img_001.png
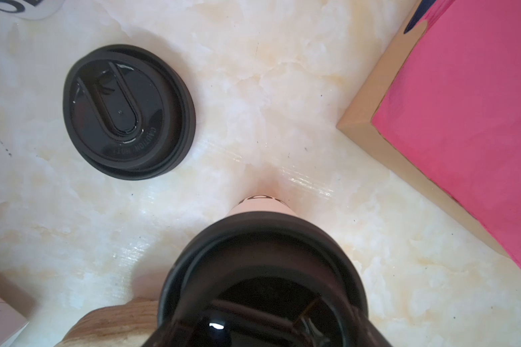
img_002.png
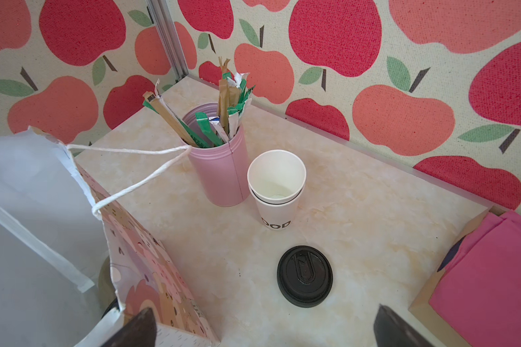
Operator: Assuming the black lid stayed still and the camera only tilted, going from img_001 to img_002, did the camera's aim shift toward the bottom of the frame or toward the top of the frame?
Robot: Toward the top of the frame.
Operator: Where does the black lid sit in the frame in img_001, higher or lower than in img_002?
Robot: Higher.
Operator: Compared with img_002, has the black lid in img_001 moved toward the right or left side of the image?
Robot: Left.
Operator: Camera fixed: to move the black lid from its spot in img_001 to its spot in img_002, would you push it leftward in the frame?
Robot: No.
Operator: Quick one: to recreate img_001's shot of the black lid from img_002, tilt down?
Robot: Yes.
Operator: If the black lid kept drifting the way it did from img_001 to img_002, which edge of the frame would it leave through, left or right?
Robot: Right.
